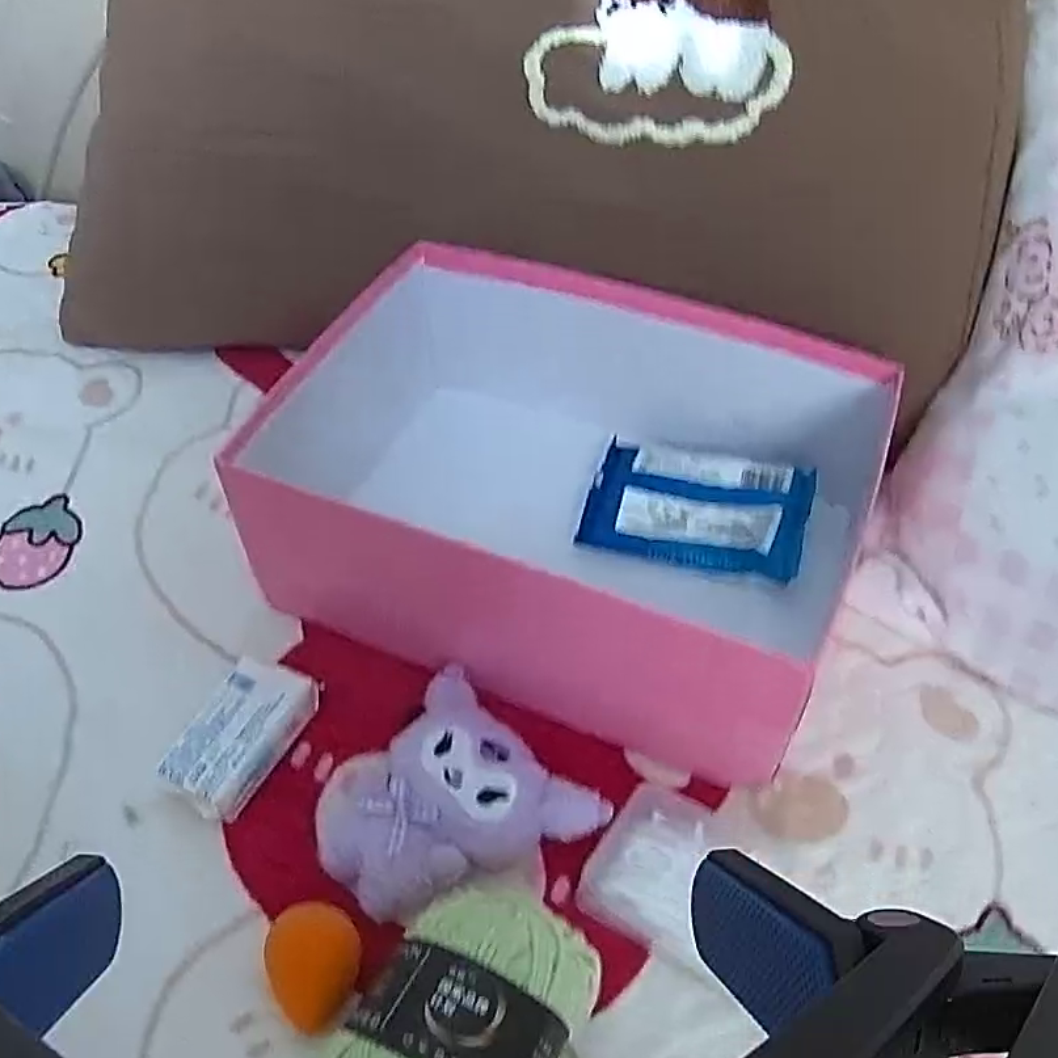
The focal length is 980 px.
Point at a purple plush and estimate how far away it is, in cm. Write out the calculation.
Pixel: (460, 793)
Endpoints: (365, 910), (525, 745)
Apparent size = sqrt((525 - 365)^2 + (910 - 745)^2) = 230 px
Physical size ≈ 9.9 cm
Distance = focal length * physical size / apparent size = 980 * 9.9 / 230 = 42.2 cm
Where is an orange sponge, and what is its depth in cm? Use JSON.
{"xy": [315, 948], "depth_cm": 37.6}
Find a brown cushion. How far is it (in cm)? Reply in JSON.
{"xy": [315, 78], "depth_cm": 53.4}
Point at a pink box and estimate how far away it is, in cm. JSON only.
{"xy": [409, 480], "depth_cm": 57.3}
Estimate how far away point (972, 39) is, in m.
0.353
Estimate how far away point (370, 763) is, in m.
0.460
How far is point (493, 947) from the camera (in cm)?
33.1
